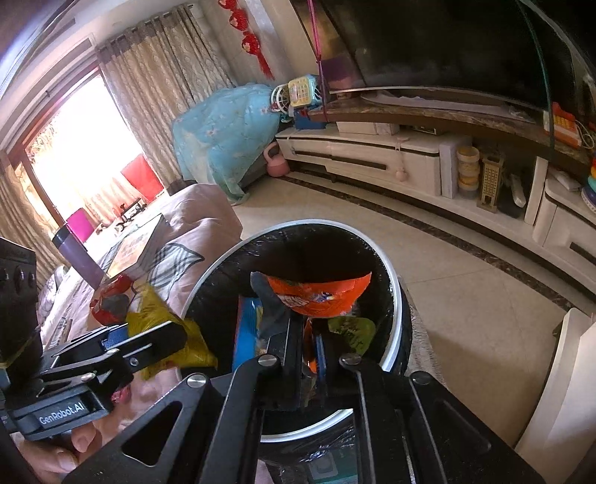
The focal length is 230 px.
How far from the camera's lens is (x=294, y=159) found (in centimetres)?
144.8

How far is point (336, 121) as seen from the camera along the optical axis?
94.1 cm

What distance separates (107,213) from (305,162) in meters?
3.272

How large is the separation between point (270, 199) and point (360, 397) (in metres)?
1.458

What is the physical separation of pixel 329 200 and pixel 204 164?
981 millimetres

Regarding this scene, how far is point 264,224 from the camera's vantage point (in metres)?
1.250

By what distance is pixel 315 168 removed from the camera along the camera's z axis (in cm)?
137.1

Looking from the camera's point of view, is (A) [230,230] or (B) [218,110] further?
(B) [218,110]

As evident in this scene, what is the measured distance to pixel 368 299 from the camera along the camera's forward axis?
0.225 metres

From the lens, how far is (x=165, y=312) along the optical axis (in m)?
0.132

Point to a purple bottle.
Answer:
(78, 257)

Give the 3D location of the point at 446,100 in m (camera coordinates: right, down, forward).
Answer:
(0.544, -0.586, 0.586)

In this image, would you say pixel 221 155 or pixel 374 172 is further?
pixel 221 155

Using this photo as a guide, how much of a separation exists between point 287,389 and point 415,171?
0.910m

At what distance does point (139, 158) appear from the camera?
8.349 ft

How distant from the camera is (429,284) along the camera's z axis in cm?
66.4

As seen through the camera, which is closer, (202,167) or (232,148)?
(232,148)

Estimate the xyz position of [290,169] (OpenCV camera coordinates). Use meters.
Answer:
(-0.084, -0.639, 1.614)
